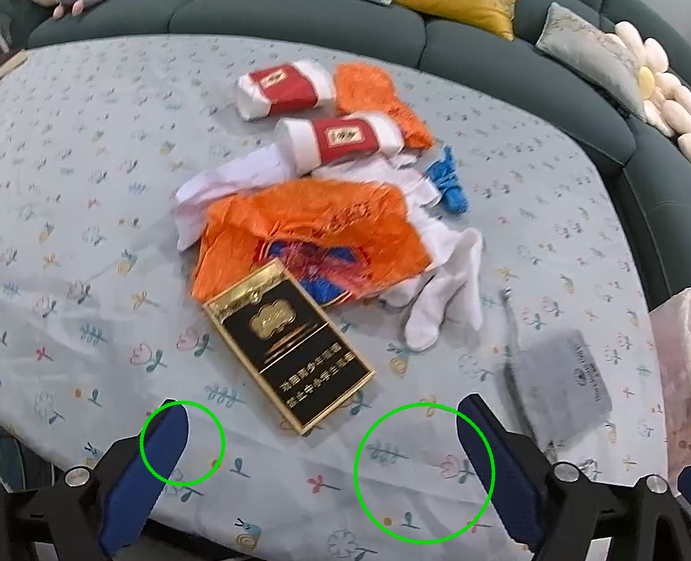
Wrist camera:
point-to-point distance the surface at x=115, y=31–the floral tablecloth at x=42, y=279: 1.04 m
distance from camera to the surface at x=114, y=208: 0.25 m
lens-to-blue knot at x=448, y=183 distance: 0.31 m
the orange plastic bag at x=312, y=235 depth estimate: 0.23 m
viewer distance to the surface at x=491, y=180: 0.35 m
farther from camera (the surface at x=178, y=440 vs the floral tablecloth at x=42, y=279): The floral tablecloth at x=42, y=279
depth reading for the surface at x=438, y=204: 0.31 m
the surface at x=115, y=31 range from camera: 0.74 m
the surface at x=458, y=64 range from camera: 0.78 m
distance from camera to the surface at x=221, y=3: 0.76 m
